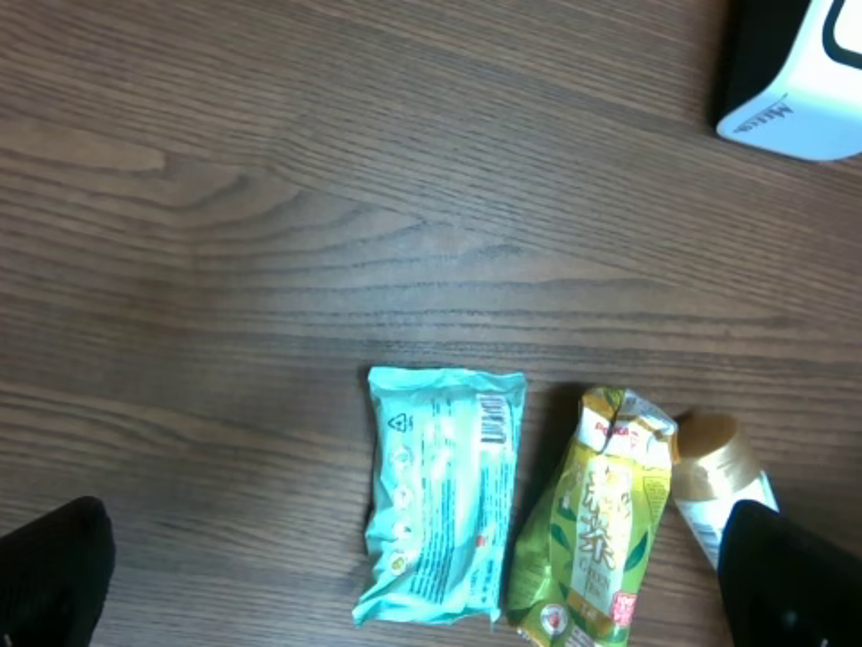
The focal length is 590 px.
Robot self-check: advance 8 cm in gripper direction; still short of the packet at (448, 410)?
Yes.
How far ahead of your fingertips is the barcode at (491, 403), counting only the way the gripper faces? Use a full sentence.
Counting only the direction the gripper points, the barcode at (491, 403) is ahead of the jaw tips by 17.8 cm.
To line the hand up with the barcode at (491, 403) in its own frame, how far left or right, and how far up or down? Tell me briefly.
Shift 4.2 cm right and 9.3 cm down.
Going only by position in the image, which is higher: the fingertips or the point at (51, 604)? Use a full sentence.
The fingertips are higher in the image.
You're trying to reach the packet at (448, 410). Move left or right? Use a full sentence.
Relative to the end effector, the packet at (448, 410) falls on the right.
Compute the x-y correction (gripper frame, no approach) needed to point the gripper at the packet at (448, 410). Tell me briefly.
Go 1.9 cm right and 9.2 cm down.
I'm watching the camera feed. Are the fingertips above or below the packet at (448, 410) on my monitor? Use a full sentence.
In the image, the fingertips are below the packet at (448, 410).
